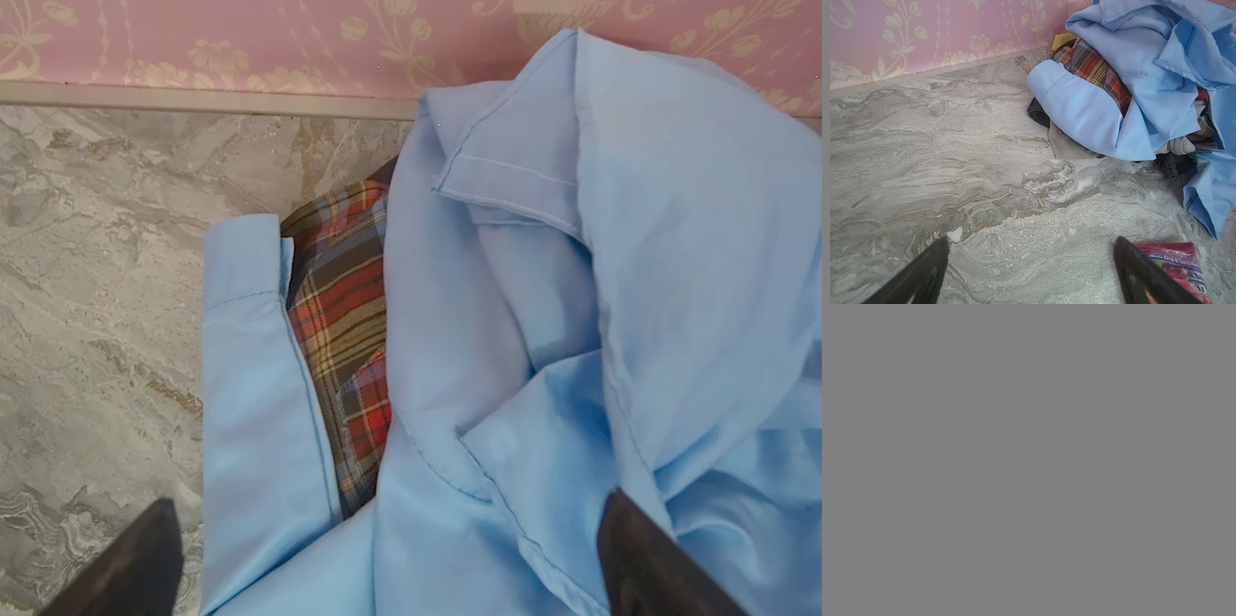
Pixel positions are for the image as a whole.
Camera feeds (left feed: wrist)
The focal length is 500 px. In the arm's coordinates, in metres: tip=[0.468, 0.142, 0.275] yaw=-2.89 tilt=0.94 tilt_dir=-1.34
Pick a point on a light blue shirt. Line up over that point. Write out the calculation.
Light blue shirt: at (673, 343)
Going straight down, the gripper lands at: (370, 515)
Error right in the image ~ 0.104 m
Error up in the image ~ 0.050 m
Image right, in the arm's axes = (cos(yaw), sin(yaw)) = (cos(-2.89), sin(-2.89)) = (-0.969, -0.249)
Image up, in the arm's axes = (-sin(yaw), cos(yaw)) = (0.249, -0.969)
Move = error right * image right + error up * image up = 0.104 * (-0.969, -0.249) + 0.050 * (0.249, -0.969) = (-0.088, -0.074) m
Goal = tip + move = (0.468, 0.142) + (-0.088, -0.074) = (0.380, 0.068) m
Distance to move = sqrt((-0.088)**2 + (-0.074)**2) = 0.115 m
Lined up before the move (within 0.02 m)? 0.115 >= 0.02, so no
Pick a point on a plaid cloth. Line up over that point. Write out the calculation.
Plaid cloth: at (339, 319)
Going straight down, the gripper lands at: (370, 515)
Error right in the image ~ -0.018 m
Error up in the image ~ 0.088 m
Image right, in the arm's axes = (cos(yaw), sin(yaw)) = (cos(-2.89), sin(-2.89)) = (-0.969, -0.249)
Image up, in the arm's axes = (-sin(yaw), cos(yaw)) = (0.249, -0.969)
Move = error right * image right + error up * image up = -0.018 * (-0.969, -0.249) + 0.088 * (0.249, -0.969) = (0.039, -0.081) m
Goal = tip + move = (0.468, 0.142) + (0.039, -0.081) = (0.507, 0.061) m
Distance to move = sqrt(0.039**2 + (-0.081)**2) = 0.090 m
Lined up before the move (within 0.02 m)? 0.090 >= 0.02, so no
